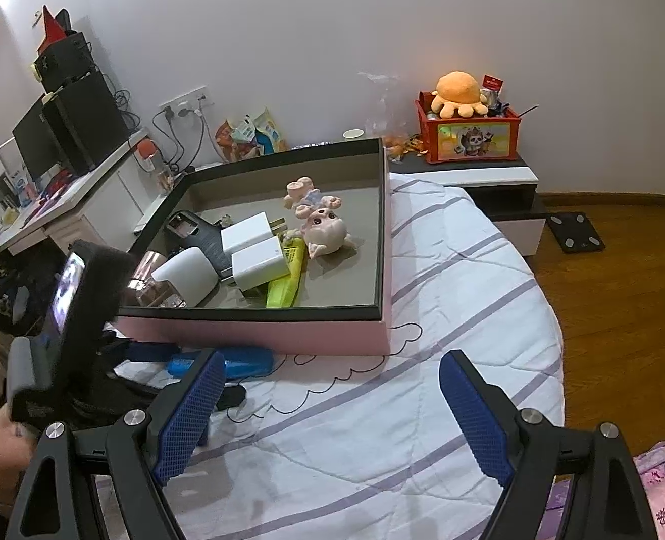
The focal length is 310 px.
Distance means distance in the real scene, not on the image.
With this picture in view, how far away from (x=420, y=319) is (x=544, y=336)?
0.339 ft

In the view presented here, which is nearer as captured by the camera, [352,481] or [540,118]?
[352,481]

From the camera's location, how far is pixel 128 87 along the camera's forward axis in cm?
97.3

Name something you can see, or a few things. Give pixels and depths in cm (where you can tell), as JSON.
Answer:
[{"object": "pig figurine", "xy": [324, 229], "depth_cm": 27.6}, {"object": "orange plush", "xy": [458, 92], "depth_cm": 80.3}, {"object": "wooden floor", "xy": [640, 279]}, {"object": "yellow highlighter", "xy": [286, 287], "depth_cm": 26.6}, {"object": "box", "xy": [256, 335], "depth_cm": 22.7}, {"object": "monitor", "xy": [37, 142]}]

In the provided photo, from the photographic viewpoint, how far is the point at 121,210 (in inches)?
39.81

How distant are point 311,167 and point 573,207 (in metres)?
1.518

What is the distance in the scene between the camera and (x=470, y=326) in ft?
0.719

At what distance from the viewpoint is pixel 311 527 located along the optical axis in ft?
0.474

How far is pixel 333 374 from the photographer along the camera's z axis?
222 mm

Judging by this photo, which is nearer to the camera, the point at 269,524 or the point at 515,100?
the point at 269,524

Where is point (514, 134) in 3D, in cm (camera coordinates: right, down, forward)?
(59.6, -44.5, 82.6)

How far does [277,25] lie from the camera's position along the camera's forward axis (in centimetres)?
82.7

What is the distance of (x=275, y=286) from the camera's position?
266 mm

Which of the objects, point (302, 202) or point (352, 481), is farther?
point (302, 202)

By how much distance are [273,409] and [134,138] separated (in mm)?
1348

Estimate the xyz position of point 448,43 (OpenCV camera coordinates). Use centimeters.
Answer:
(40.5, -78.8, 81.8)

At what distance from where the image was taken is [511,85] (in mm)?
880

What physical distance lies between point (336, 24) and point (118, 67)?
93.8 cm
